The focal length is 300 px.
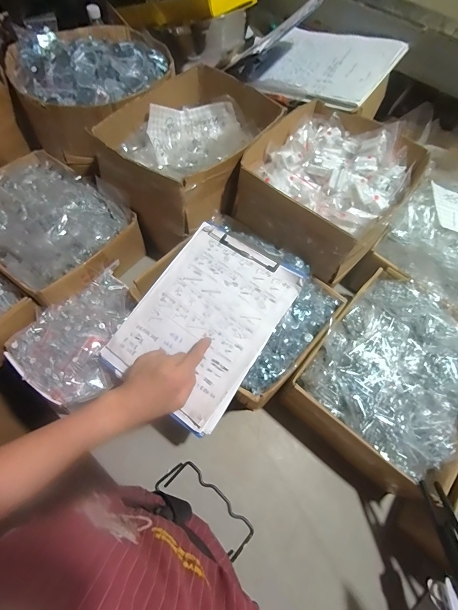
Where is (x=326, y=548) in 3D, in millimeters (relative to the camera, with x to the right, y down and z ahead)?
(158, 396, 489)

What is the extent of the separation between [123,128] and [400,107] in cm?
76.4

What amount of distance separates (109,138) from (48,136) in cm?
15.8

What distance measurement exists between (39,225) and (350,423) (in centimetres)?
64.4

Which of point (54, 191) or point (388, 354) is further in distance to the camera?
point (54, 191)

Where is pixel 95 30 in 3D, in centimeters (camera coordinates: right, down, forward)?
(-32.8, -67.7, 74.4)

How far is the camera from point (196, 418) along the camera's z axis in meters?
0.448

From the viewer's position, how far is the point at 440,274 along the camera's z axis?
580 mm

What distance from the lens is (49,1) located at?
97.6 centimetres

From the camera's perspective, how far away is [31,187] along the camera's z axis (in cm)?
62.3

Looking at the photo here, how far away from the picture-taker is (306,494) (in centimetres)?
52.1

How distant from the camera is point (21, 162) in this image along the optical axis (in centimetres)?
66.2

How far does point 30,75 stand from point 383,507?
1.062 meters

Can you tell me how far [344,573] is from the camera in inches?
18.68

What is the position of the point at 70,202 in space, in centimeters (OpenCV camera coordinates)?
(-31.7, -20.5, 60.3)

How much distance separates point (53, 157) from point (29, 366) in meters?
0.467

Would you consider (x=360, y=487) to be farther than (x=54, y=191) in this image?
No

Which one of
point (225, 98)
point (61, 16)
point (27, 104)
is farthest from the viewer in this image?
point (61, 16)

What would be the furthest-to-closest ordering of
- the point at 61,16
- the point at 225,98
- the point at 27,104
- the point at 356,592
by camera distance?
the point at 61,16
the point at 225,98
the point at 27,104
the point at 356,592

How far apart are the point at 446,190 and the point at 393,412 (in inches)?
19.69

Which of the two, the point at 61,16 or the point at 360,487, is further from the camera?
the point at 61,16

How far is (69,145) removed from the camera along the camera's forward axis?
25.41 inches

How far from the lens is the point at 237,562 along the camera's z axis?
0.466m
